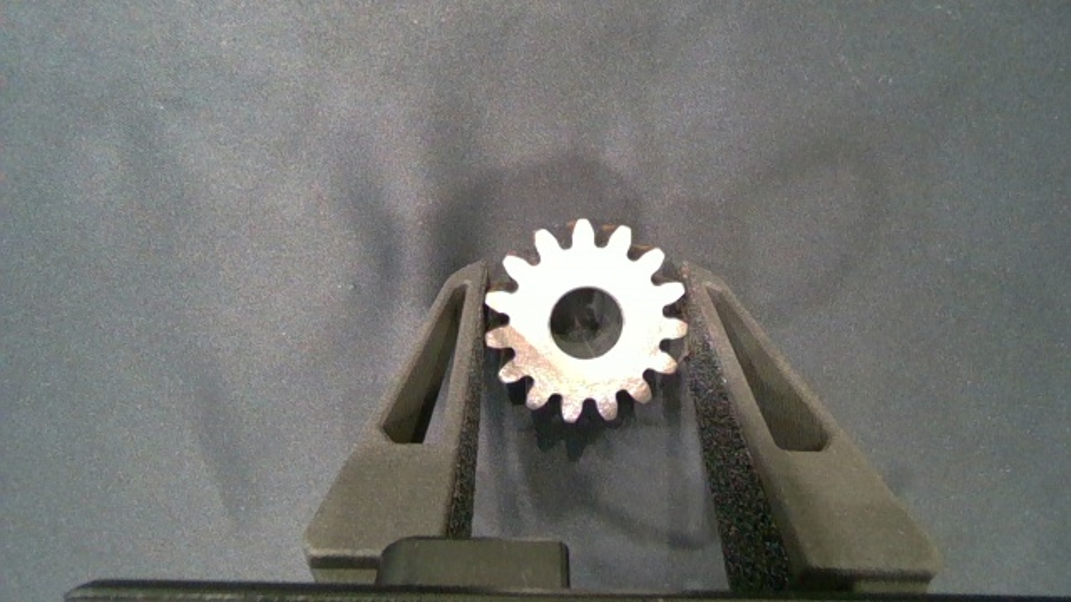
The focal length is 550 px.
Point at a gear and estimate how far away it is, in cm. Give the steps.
Position in the image: (589, 275)
Endpoints: (577, 223), (591, 398)
Size in pixels = sqrt((591 - 577)^2 + (398 - 223)^2) = 176 px
Real size: about 3.8 cm
Depth = focal length * real size / size in pixels = 550 * 3.8 / 176 = 11.9 cm
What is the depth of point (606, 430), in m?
0.142
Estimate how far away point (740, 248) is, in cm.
13.6
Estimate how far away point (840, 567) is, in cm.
6.3
